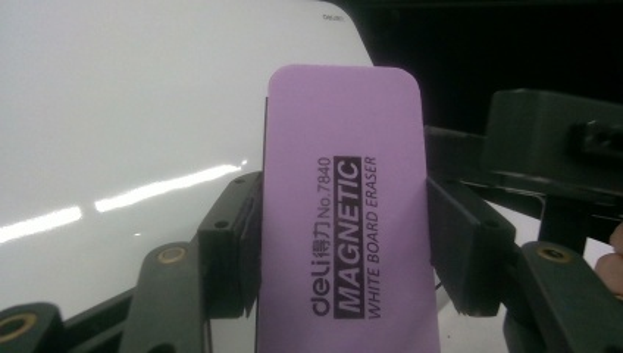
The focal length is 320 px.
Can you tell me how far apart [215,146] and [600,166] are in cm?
19.7

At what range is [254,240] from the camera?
8.1cm

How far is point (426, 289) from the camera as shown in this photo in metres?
0.084

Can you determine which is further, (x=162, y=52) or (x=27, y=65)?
(x=162, y=52)

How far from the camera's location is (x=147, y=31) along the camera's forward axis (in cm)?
21.3

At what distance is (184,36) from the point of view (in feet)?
0.746

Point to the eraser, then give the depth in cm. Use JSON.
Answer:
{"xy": [341, 221], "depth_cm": 8.6}

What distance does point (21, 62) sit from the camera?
0.173 m

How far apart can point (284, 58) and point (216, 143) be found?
103mm

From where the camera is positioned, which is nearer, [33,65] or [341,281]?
[341,281]

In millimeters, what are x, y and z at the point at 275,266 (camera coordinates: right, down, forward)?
(-10, 24, 85)

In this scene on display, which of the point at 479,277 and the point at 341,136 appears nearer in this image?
the point at 479,277

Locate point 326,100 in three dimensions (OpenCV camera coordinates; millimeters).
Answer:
(4, -22, 94)

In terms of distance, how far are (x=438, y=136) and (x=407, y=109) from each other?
0.070m

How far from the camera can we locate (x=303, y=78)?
0.096 meters

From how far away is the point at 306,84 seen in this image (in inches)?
3.75

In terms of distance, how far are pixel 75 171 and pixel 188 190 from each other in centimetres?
6.0

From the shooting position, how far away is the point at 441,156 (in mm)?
155
